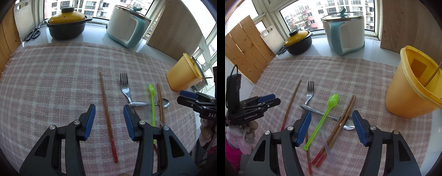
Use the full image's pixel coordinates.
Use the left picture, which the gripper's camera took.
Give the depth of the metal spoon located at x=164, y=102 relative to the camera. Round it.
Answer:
Looks like 22 centimetres.
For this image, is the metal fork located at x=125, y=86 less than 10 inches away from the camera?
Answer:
yes
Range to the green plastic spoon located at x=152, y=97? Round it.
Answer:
Estimated at 21 centimetres.
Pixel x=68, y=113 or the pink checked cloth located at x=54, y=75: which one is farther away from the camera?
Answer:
That would be the pink checked cloth located at x=54, y=75.
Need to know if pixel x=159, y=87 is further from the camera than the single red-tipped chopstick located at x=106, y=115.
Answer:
yes
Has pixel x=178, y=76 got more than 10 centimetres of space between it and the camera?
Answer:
yes
